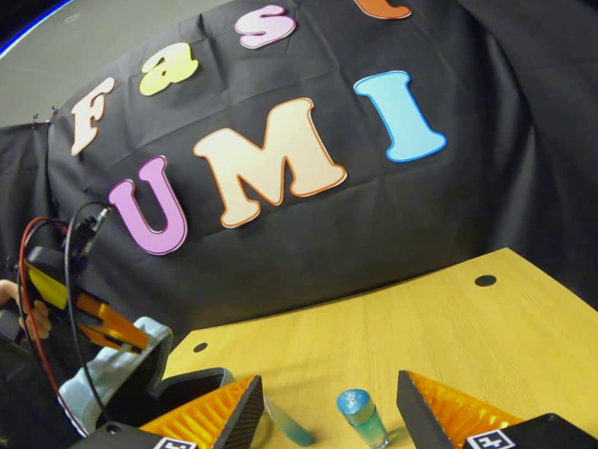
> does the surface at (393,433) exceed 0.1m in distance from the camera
Yes.
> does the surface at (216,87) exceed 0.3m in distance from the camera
Yes.
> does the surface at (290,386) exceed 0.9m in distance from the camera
No.
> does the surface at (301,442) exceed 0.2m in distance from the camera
Yes.
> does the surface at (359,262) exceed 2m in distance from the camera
No.
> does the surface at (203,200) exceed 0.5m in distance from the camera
Yes.
